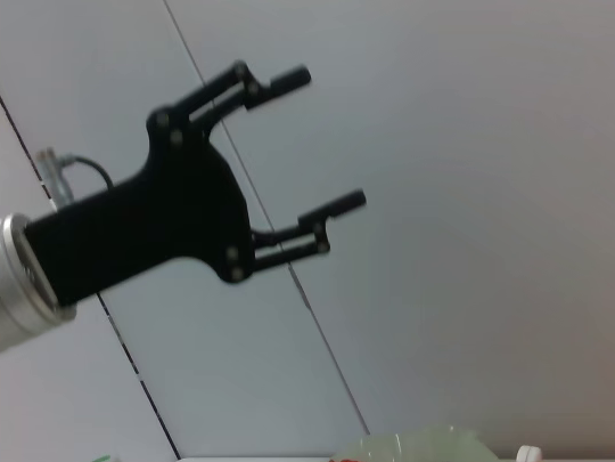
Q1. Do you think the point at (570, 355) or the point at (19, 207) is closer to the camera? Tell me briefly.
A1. Going with the point at (570, 355).

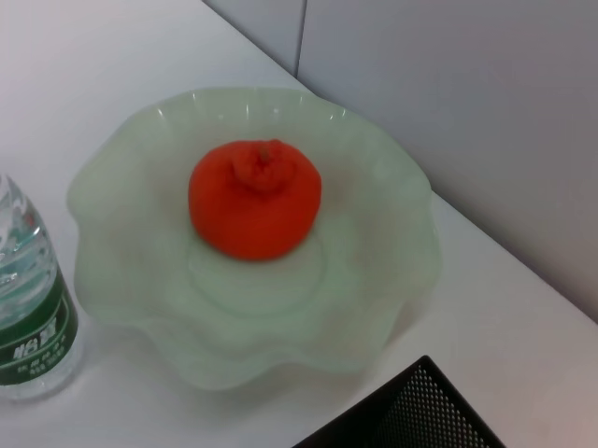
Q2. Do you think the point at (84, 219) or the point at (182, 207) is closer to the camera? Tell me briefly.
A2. Going with the point at (84, 219).

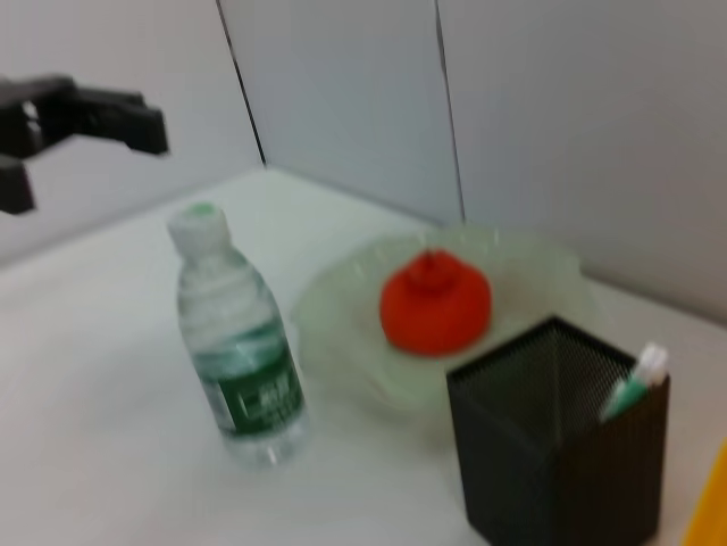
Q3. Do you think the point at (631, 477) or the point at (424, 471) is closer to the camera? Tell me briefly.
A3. Going with the point at (631, 477).

